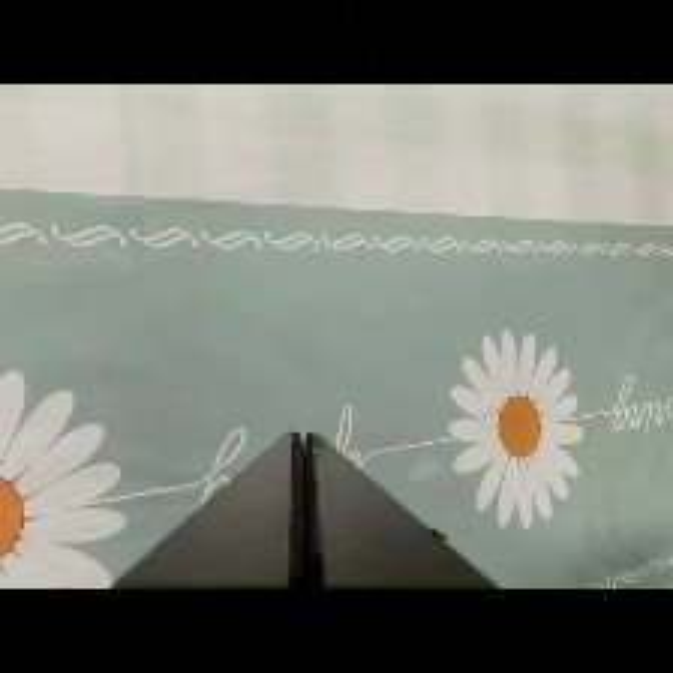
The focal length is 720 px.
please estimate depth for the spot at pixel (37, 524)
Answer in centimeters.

29.0 cm

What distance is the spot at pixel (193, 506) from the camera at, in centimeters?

32.7 cm

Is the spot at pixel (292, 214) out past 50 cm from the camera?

no

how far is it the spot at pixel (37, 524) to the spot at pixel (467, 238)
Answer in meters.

0.289 m

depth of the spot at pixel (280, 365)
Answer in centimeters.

36.0 cm

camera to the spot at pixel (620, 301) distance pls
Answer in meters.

0.517 m

